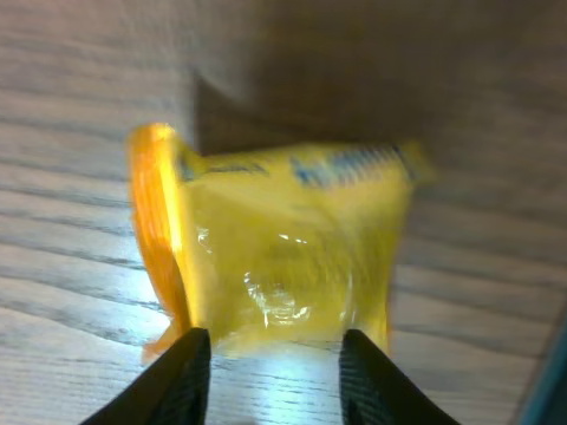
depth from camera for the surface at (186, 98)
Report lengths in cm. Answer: 10.8 centimeters
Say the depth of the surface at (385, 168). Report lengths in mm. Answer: 110 millimeters
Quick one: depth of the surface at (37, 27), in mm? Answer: 102 millimeters
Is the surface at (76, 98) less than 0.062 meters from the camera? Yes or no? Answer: no
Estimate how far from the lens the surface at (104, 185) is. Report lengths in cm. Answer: 11.7 centimeters
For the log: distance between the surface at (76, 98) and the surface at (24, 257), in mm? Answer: 59 millimeters
